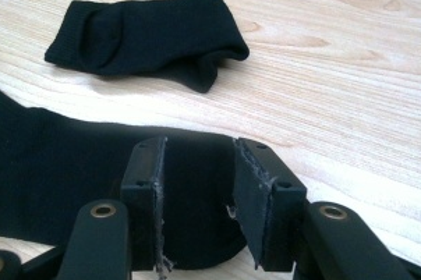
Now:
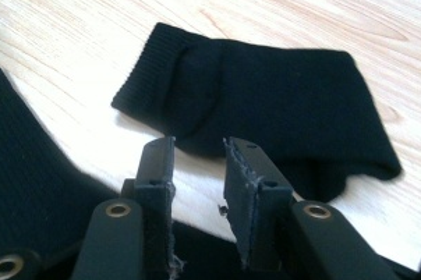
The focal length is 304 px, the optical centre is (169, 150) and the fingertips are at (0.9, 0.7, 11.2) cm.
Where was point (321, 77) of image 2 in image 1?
[195, 9]
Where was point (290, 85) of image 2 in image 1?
[172, 19]
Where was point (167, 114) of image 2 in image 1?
[87, 57]
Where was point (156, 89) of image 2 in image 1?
[74, 42]
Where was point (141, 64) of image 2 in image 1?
[62, 29]
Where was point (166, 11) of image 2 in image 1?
out of view
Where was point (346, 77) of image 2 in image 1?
[213, 5]
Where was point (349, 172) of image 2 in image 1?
[214, 59]
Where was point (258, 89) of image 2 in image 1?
[150, 26]
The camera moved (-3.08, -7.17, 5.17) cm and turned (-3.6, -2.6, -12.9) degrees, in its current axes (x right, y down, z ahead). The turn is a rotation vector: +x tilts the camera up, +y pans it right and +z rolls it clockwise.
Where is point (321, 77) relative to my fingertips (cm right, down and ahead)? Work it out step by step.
Same point in image 1: (195, 9)
Lens distortion: small
Without the rotation = (195, 9) rotated by (3.6, 2.6, 12.9) degrees = (244, -4)
Shift in y = -4 - 77 = -81 px
Pixels from centre = -4 - 150 = -154 px
Depth = (focal length * move down - pixels from centre * move ahead) / shift = (304 * (-7.17) - (-154) * 5.17) / (-81) = (-2179.68 - (-796.18)) / (-81) = -1383.5 / (-81) = 17.1 cm
Right of the camera = (x - centre x) * depth / focal length = (321 - 169) * 17.1 / 304 = 8.6 cm
Down from the camera = (y - centre y) * depth / focal length = (77 - 150) * 17.1 / 304 = -4.1 cm
From the fingertips = (right, down, depth) - fingertips = (8.6, -4.1, 17.1) - (0.9, 0.7, 11.2) = (7.7, -4.8, 5.9) cm
Between the fingers? no
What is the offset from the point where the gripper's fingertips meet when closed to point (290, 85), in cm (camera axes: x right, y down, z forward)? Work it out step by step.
Same point in image 1: (172, 19)
Lens distortion: small
Without the rotation = (172, 19) rotated by (3.6, 2.6, 12.9) degrees = (218, 1)
Shift in y = 1 - 85 = -84 px
Pixels from centre = 1 - 150 = -149 px
Depth = (focal length * move down - pixels from centre * move ahead) / shift = (304 * (-7.17) - (-149) * 5.17) / (-84) = (-2179.68 - (-770.33)) / (-84) = -1409.35 / (-84) = 16.8 cm
Right of the camera = (x - centre x) * depth / focal length = (290 - 169) * 16.8 / 304 = 6.7 cm
Down from the camera = (y - centre y) * depth / focal length = (85 - 150) * 16.8 / 304 = -3.6 cm
From the fingertips = (right, down, depth) - fingertips = (6.7, -3.6, 16.8) - (0.9, 0.7, 11.2) = (5.8, -4.3, 5.6) cm
Between the fingers? no
